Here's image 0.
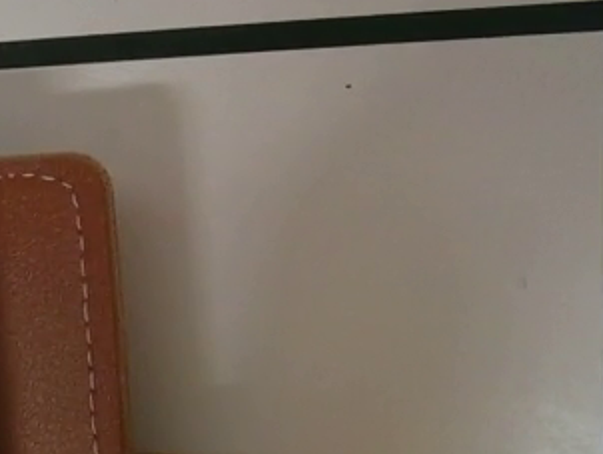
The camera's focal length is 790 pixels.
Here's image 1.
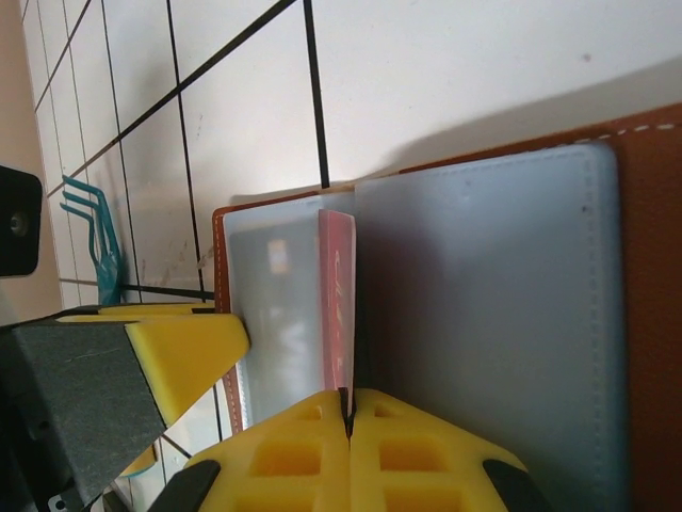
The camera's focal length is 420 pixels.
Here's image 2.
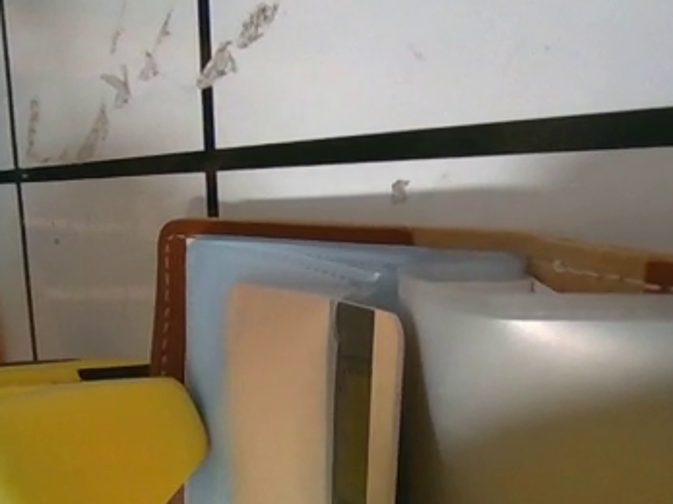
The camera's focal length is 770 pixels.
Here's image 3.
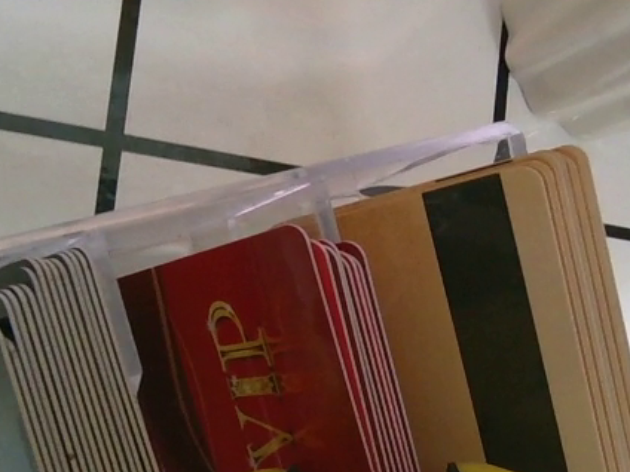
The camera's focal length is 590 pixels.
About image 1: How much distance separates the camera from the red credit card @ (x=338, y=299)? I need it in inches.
3.9 inches or so.
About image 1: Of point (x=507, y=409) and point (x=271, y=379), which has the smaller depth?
Point (x=507, y=409), by the look of it.
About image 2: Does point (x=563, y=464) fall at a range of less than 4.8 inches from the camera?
Yes.
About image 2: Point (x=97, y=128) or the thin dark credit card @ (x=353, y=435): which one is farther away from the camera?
I'd go with point (x=97, y=128).
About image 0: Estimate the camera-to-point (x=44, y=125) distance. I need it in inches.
4.4 inches.
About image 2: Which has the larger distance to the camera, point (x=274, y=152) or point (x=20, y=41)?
Point (x=20, y=41) is more distant.
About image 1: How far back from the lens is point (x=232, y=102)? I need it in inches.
It's 6.5 inches away.
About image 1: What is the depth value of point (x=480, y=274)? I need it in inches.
About 3.3 inches.
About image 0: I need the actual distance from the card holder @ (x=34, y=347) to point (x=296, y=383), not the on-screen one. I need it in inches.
That's roughly 1.5 inches.
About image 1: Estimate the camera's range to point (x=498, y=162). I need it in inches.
Approximately 3.0 inches.
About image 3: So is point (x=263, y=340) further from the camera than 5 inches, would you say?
No.
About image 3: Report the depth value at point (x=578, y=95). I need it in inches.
Around 6.1 inches.
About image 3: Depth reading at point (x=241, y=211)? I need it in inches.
Roughly 5.7 inches from the viewpoint.
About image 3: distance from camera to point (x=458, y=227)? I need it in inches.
Approximately 3.5 inches.
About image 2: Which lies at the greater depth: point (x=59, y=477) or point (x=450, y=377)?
point (x=59, y=477)
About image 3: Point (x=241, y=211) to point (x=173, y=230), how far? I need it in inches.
About 0.7 inches, straight-line.
